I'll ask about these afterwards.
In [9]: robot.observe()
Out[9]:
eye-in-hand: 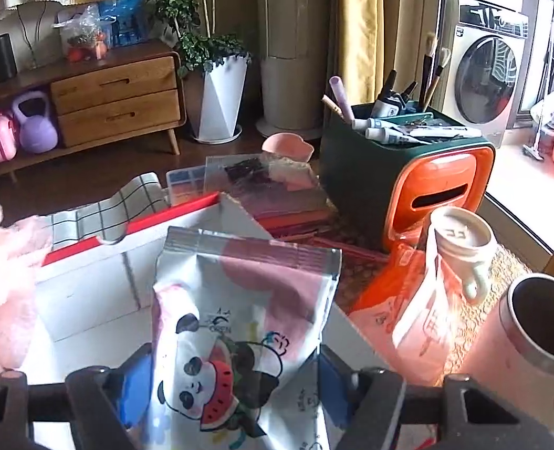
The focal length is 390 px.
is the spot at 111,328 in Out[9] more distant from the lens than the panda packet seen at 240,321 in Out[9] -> Yes
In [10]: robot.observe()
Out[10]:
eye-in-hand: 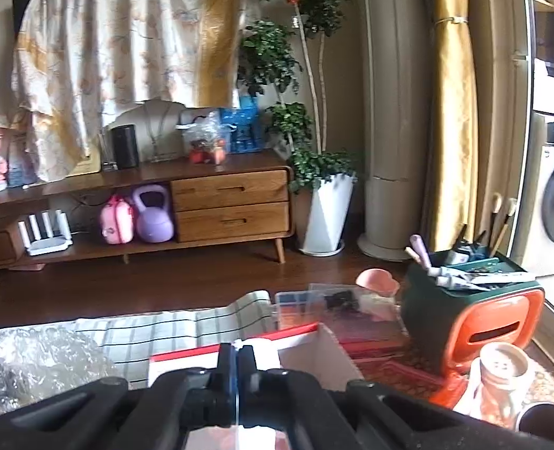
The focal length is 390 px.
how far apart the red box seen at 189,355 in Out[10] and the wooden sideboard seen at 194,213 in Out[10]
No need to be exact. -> 133 cm
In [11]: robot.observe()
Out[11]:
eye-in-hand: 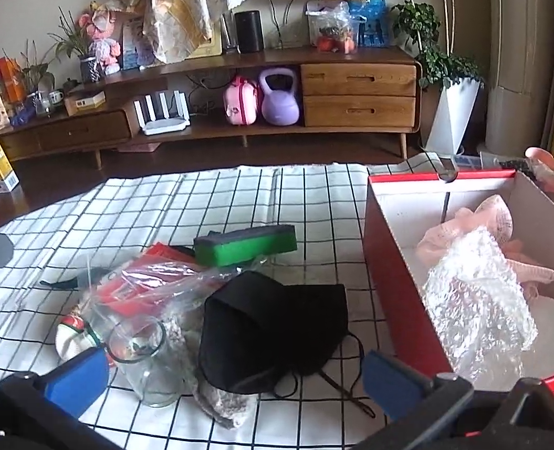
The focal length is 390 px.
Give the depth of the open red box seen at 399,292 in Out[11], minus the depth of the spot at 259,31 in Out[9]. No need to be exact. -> -128 cm
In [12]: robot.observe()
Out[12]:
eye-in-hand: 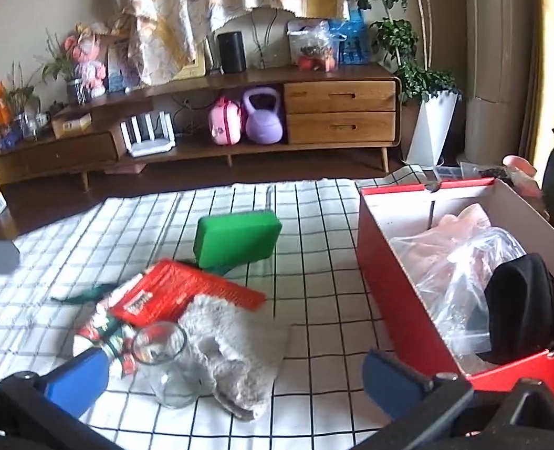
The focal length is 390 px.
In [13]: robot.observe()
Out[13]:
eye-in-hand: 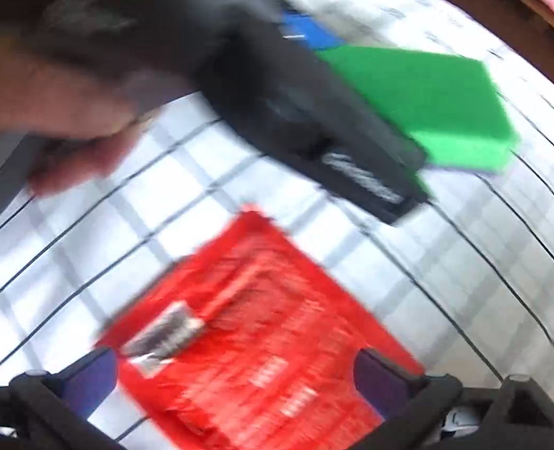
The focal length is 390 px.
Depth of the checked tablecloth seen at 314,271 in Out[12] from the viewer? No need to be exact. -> 52 cm
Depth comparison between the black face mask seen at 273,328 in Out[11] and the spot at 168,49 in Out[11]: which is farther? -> The spot at 168,49 in Out[11]
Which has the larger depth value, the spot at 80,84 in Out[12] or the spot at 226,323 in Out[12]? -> The spot at 80,84 in Out[12]
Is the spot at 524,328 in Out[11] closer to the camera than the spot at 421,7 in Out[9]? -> Yes
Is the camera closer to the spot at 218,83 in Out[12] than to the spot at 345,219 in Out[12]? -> No
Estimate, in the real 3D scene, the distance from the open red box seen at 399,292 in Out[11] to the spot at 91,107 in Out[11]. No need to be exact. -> 191 cm
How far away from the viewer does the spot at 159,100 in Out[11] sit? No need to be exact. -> 189 cm
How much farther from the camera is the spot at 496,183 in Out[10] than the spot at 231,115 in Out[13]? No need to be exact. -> 142 cm
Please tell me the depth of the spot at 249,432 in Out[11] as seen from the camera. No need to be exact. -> 31 cm
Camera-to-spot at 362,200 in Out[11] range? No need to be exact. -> 59 cm
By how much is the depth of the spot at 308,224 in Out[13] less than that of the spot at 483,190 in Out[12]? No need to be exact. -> 27 cm
